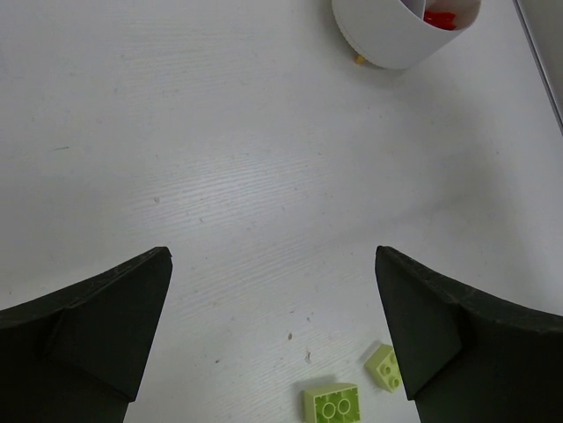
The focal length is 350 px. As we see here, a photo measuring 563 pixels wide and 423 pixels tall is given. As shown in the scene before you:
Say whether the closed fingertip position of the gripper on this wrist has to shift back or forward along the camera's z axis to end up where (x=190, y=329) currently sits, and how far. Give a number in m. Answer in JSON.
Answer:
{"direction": "forward", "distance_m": 0.139}

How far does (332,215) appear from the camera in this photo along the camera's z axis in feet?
1.186

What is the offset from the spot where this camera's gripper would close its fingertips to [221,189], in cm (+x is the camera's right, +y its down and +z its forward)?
(-5.2, -4.2, 16.9)

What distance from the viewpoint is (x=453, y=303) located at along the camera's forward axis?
8.3 centimetres

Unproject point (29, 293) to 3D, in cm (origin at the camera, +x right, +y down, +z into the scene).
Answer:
(-18.6, 5.6, 24.9)

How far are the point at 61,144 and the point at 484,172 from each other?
495mm

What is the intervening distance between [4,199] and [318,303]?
0.274 m

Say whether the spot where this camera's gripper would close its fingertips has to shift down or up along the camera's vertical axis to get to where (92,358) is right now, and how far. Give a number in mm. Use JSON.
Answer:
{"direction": "down", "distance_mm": 22}

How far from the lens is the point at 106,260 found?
27.2 centimetres

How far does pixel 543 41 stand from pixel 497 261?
1.478ft

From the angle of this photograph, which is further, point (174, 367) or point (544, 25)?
point (544, 25)

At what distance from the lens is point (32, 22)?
10.94 inches

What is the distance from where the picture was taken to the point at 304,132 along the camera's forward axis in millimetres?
364

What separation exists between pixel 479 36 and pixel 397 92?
215 millimetres

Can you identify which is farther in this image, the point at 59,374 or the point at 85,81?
the point at 85,81

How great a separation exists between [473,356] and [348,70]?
38.8cm

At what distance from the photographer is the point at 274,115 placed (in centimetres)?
35.3

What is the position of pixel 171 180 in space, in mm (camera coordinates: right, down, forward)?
(-99, -32, 302)

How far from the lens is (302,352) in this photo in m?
0.325

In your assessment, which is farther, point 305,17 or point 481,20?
point 481,20

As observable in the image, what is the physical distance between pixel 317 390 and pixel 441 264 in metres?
0.212

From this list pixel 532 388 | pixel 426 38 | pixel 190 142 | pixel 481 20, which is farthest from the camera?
pixel 481 20

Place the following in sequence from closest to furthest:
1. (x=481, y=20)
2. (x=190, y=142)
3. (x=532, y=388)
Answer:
(x=532, y=388) → (x=190, y=142) → (x=481, y=20)

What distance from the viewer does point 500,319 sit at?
0.068m

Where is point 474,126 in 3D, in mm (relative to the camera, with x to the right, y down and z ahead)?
(266, -126, 477)

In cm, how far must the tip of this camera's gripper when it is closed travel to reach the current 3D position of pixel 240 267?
17.1

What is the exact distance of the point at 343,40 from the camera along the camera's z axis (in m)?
0.406
